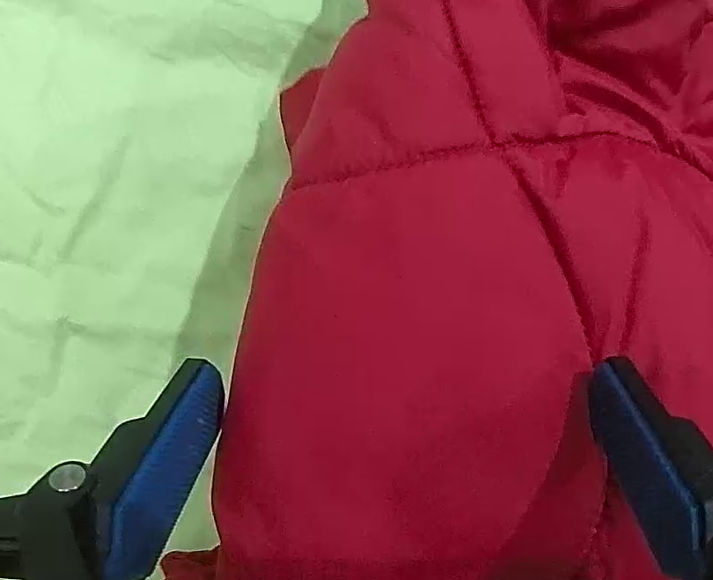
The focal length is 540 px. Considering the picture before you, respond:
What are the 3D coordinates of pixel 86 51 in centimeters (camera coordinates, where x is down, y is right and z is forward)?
(-9.3, -11.4, 18.9)

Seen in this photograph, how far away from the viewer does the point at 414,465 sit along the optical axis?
0.107 metres

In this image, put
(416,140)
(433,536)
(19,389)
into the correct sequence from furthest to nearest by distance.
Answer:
(19,389)
(416,140)
(433,536)

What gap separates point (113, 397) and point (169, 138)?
3.84 inches

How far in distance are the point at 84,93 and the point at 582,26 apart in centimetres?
18.6

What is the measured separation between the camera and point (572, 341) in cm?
11.4

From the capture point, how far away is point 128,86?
19.3cm

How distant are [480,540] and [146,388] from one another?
0.376ft

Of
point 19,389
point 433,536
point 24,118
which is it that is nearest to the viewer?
point 433,536

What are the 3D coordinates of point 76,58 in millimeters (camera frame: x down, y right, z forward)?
(-89, -118, 187)

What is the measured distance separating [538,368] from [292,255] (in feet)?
0.204

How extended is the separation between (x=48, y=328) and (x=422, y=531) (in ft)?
0.435

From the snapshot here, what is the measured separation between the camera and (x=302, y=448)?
0.362 ft

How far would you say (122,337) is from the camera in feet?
0.556

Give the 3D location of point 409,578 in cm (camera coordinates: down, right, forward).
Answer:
(5.9, 0.9, 10.0)

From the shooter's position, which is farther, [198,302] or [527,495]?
[198,302]

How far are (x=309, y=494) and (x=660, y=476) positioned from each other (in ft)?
0.220

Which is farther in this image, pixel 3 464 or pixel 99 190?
pixel 99 190

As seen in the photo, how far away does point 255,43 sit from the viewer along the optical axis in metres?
0.216

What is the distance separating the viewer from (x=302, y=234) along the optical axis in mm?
131

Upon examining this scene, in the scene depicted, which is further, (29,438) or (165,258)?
(165,258)

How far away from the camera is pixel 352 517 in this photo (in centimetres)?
10.4

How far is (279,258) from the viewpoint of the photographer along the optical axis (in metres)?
0.131
